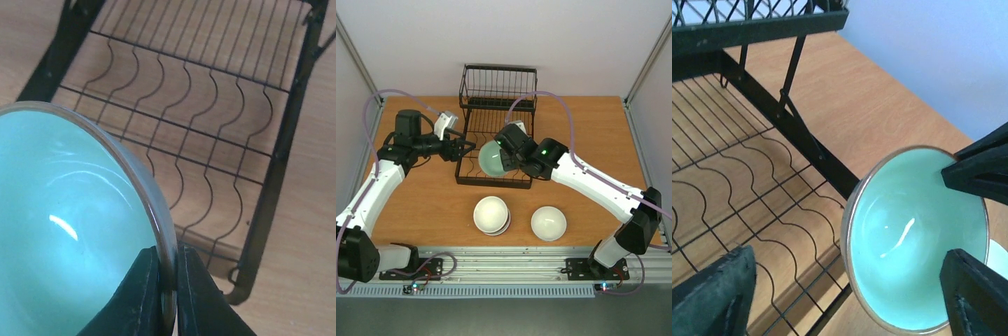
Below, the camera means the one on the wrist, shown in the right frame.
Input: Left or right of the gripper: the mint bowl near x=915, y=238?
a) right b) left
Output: a
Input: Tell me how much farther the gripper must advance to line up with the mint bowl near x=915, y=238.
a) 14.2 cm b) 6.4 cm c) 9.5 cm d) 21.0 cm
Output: c
